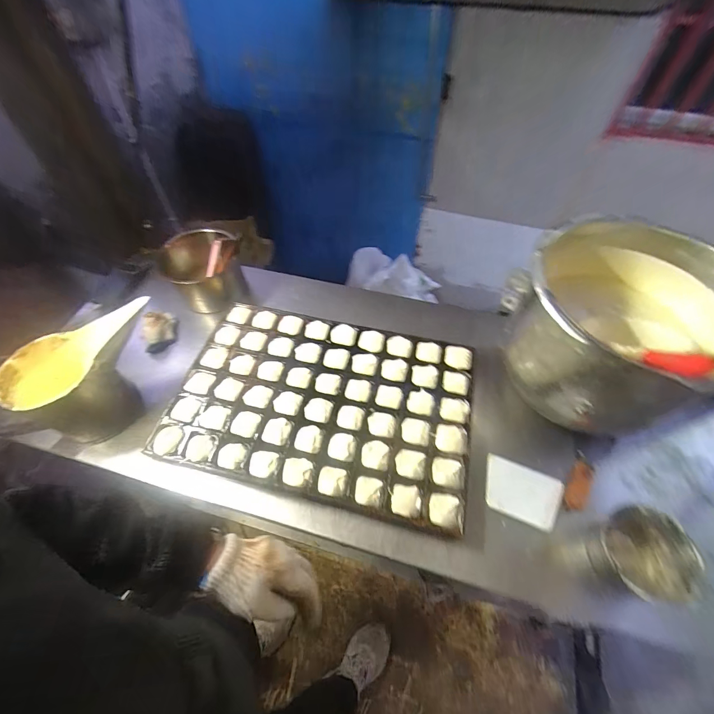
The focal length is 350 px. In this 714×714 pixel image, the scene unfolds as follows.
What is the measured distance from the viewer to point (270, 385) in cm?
72.4

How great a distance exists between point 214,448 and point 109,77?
1453 millimetres

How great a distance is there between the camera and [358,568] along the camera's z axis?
1.193 m

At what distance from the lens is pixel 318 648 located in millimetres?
1067

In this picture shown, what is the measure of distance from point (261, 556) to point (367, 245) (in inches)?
89.22

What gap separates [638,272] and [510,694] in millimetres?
1207

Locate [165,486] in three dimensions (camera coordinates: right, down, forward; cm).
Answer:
(-35.3, 23.9, 64.7)

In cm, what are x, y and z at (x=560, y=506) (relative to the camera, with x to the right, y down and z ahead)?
(36.5, 26.8, 62.8)

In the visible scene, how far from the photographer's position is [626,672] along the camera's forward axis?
43.57 inches

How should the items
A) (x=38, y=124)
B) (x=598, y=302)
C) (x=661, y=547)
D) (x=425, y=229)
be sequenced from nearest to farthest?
(x=661, y=547), (x=598, y=302), (x=38, y=124), (x=425, y=229)

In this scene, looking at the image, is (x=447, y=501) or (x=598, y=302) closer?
(x=447, y=501)

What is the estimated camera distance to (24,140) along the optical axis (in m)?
0.794

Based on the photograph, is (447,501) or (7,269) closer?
(447,501)

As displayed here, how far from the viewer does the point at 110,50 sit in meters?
1.163

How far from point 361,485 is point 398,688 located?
876mm

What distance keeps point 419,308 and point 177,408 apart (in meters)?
0.631

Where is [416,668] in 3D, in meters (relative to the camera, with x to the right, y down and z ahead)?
(0.179, 0.943, 1.060)

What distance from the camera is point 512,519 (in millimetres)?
602

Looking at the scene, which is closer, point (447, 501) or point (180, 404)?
point (447, 501)

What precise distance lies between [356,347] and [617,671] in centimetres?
136.4

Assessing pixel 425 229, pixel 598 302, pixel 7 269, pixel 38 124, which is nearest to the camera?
pixel 598 302

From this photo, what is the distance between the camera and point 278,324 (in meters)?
0.805

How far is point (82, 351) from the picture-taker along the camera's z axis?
25.89 inches
